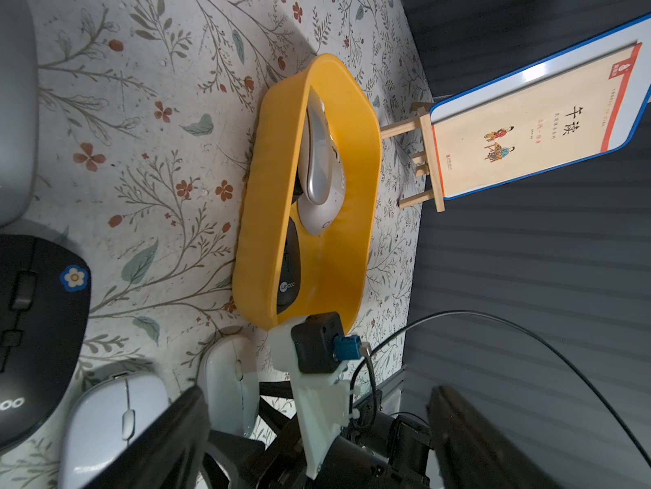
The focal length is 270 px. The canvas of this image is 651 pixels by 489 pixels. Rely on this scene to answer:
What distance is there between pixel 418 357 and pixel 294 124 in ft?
2.452

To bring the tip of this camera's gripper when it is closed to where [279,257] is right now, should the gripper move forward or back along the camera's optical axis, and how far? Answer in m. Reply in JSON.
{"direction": "forward", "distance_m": 0.102}

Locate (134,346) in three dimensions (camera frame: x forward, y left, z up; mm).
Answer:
(180, 130, -65)

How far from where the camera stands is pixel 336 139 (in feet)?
1.124

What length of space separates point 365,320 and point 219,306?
0.335 metres

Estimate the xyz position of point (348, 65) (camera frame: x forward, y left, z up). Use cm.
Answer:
(37.7, -3.0, 22.9)

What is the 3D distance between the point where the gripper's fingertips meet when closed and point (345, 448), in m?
0.120

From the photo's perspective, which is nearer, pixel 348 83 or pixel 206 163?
pixel 206 163

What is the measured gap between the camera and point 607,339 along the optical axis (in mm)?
600

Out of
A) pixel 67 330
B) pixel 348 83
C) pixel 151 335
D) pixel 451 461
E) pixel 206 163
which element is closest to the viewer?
pixel 451 461

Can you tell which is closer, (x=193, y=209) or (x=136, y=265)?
(x=136, y=265)

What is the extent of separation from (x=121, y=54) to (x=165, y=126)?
0.041 m

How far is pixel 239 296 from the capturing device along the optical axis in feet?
0.740

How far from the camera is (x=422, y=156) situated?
499mm

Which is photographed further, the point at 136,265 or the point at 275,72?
the point at 275,72

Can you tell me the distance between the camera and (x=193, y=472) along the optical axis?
0.274 feet

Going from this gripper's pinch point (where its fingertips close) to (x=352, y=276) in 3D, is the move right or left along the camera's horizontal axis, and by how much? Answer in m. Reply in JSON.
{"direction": "right", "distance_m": 0.036}

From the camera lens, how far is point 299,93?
0.680ft

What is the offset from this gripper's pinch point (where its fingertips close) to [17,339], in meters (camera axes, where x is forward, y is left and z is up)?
(0.018, 0.131, 0.012)

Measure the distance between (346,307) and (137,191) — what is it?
234 mm

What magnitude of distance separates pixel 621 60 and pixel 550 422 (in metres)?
0.655

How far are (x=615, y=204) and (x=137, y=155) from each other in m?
0.875

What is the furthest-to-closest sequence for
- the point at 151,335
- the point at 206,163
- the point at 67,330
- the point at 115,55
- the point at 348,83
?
the point at 348,83
the point at 206,163
the point at 151,335
the point at 115,55
the point at 67,330

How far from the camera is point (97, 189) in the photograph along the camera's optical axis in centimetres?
15.4

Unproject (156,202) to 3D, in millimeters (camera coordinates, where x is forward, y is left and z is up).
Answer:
(183, 117, 27)

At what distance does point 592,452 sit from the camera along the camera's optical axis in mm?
587

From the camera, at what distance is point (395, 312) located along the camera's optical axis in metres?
0.658
